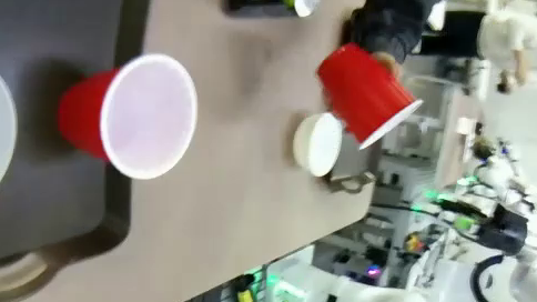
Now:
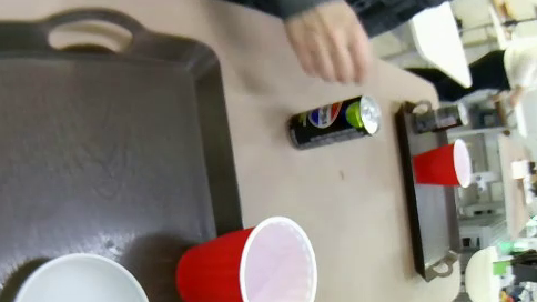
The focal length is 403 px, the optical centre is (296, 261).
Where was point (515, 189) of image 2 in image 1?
[455, 143]
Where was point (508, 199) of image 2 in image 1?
[444, 149]
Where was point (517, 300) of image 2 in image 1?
[426, 248]
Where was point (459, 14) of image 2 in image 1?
out of view
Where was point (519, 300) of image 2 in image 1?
[428, 249]
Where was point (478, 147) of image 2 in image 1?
[434, 94]
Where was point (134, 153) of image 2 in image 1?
out of view
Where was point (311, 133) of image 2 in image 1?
[242, 1]
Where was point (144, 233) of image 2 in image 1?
[37, 56]
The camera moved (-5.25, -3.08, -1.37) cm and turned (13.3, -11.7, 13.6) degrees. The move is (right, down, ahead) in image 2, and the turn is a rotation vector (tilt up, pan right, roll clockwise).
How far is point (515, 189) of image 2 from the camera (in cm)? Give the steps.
In image 1: (455, 143)
Lens distortion: too large to triangulate
Depth by eye ≈ 233.9 cm
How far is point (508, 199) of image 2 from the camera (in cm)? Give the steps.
In image 1: (444, 149)
Lens distortion: too large to triangulate
Depth by eye ≈ 214.3 cm
